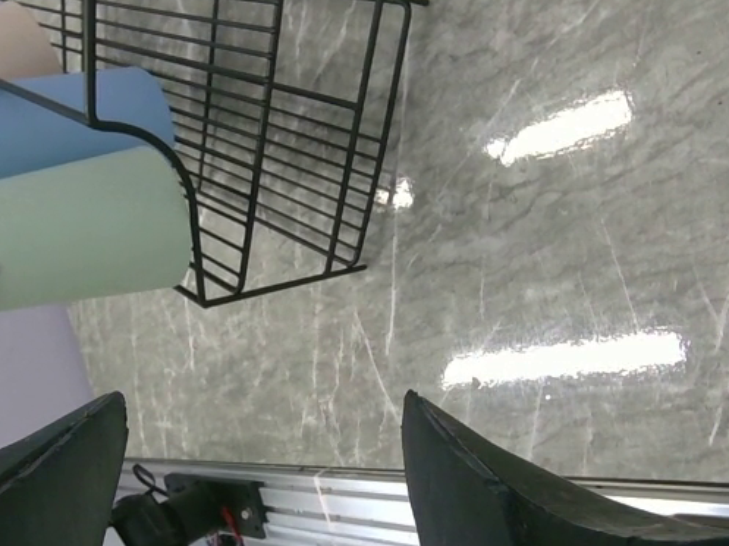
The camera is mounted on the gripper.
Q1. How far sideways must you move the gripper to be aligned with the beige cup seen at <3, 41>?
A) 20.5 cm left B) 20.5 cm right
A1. A

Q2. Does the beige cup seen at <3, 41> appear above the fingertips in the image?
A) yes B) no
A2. A

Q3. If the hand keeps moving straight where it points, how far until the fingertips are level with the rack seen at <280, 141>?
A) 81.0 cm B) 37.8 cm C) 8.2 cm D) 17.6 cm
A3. B

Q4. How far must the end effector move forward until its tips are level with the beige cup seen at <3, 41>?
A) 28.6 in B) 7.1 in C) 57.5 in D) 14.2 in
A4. D

